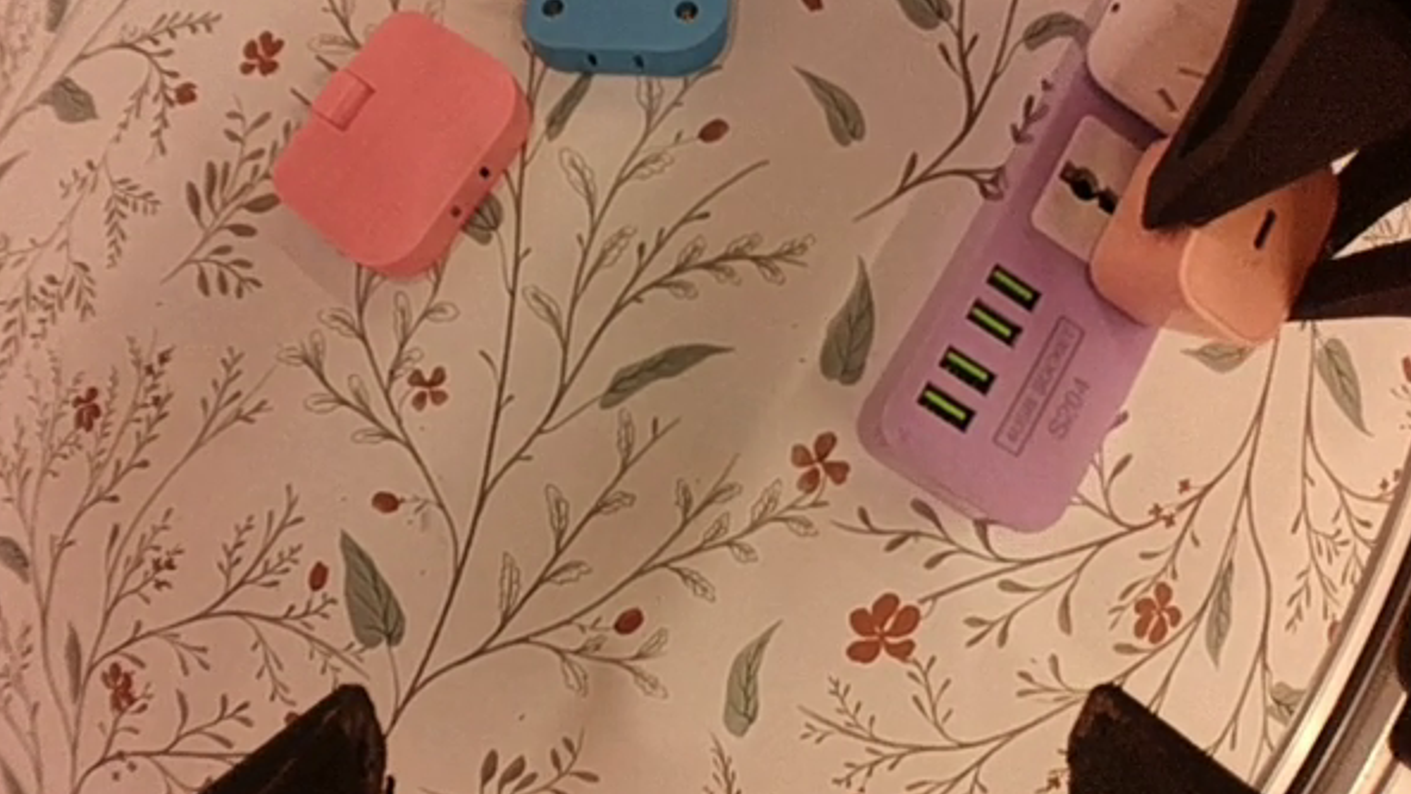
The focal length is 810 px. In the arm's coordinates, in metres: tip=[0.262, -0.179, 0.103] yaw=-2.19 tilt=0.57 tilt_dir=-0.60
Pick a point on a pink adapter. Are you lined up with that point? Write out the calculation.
Pink adapter: pixel (403, 139)
Spot straight below the gripper: (732, 595)
Error right in the picture ≈ -0.085 m
Error up in the picture ≈ 0.115 m
Picture right, in the arm's axes = (cos(yaw), sin(yaw)) = (cos(-2.19), sin(-2.19)) = (-0.580, -0.814)
Picture up, in the arm's axes = (-sin(yaw), cos(yaw)) = (0.814, -0.580)
Move = error right × picture right + error up × picture up = -0.085 × (-0.580, -0.814) + 0.115 × (0.814, -0.580) = (0.143, 0.002) m
Target = tip + move = (0.262, -0.179) + (0.143, 0.002) = (0.405, -0.177) m
Distance to move = √(0.143² + 0.002²) = 0.143 m
Lined up (within 0.02 m)? 0.143 ≥ 0.02, so no
